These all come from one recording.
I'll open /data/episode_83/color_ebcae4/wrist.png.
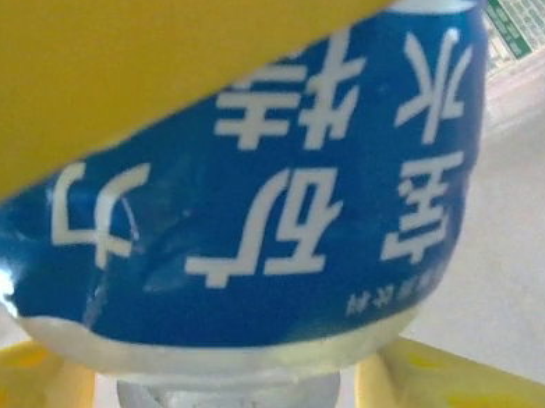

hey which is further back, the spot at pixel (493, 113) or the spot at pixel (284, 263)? the spot at pixel (493, 113)
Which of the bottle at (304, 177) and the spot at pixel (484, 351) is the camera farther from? the spot at pixel (484, 351)
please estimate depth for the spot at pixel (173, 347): 0.066 meters
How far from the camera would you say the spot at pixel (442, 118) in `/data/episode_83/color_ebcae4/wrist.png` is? 0.064 meters
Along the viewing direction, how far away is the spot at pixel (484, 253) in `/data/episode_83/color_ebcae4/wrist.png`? 0.232 meters
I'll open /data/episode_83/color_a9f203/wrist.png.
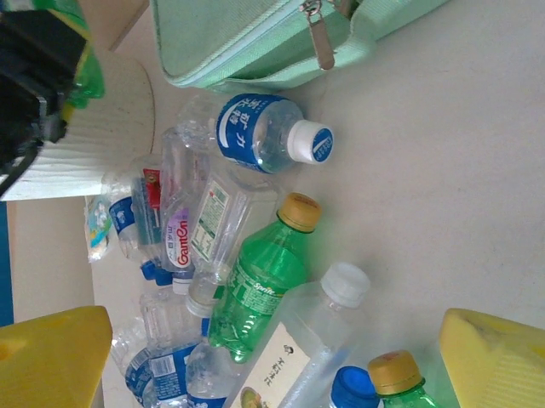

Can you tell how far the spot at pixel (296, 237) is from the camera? 0.256 meters
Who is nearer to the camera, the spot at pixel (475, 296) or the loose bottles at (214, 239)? the spot at pixel (475, 296)
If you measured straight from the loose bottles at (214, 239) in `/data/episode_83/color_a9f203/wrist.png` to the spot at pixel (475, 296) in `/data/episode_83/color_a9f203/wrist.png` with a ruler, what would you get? 0.198 meters
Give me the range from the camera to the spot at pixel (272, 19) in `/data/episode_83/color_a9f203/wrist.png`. 0.197 meters
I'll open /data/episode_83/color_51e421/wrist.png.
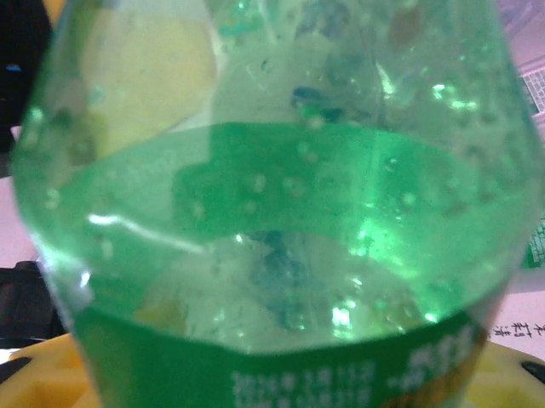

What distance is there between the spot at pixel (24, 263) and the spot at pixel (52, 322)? 0.072 meters
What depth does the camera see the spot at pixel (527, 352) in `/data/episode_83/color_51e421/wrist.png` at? 0.151 meters
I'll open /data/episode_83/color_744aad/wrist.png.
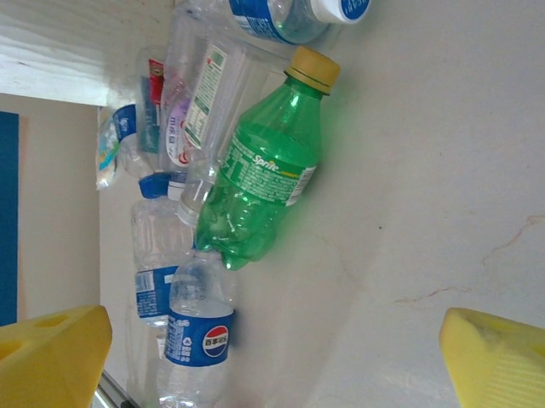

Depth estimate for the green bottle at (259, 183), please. 0.208 meters
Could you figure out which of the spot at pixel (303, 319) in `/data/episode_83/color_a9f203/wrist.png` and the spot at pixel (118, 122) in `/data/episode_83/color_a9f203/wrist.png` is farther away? the spot at pixel (118, 122) in `/data/episode_83/color_a9f203/wrist.png`
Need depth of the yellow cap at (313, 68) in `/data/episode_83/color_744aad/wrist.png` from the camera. 0.191 meters
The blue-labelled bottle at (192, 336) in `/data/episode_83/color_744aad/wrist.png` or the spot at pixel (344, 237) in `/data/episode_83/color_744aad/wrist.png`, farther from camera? the blue-labelled bottle at (192, 336) in `/data/episode_83/color_744aad/wrist.png`
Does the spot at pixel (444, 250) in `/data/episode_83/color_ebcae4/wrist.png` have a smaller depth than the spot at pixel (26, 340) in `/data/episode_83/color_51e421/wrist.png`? yes
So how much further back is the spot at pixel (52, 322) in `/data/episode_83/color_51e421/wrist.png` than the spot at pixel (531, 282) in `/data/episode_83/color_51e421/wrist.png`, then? 0.181 meters
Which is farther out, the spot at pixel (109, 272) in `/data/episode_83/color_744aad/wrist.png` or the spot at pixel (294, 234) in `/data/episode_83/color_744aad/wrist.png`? the spot at pixel (109, 272) in `/data/episode_83/color_744aad/wrist.png`
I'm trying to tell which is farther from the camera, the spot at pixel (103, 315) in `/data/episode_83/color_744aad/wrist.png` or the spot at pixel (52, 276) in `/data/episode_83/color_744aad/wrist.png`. the spot at pixel (52, 276) in `/data/episode_83/color_744aad/wrist.png`
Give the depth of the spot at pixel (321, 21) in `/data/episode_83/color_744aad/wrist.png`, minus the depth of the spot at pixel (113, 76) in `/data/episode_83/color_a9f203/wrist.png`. -0.244 meters
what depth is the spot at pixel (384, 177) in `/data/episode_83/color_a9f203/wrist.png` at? 0.243 meters
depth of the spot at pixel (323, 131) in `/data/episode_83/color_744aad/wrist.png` 0.239 meters
